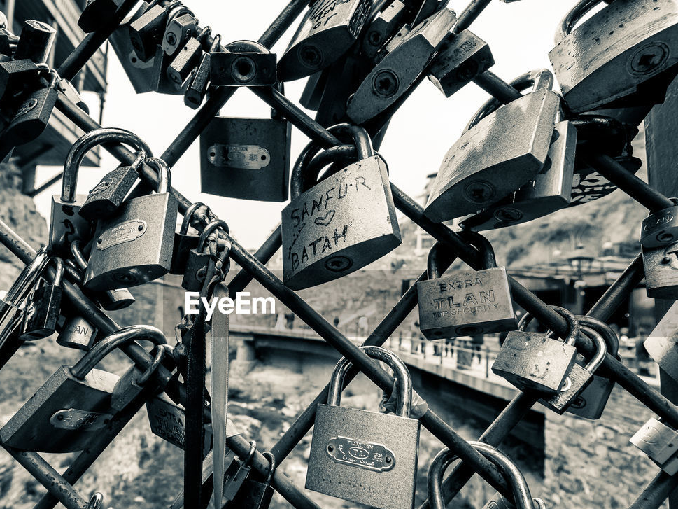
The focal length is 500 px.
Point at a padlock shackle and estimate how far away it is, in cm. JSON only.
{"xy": [114, 345], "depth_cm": 23.6}
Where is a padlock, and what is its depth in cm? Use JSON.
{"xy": [365, 444], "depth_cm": 21.8}
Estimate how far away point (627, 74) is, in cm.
21.7
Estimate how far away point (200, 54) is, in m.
0.255
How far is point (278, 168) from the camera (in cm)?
26.9
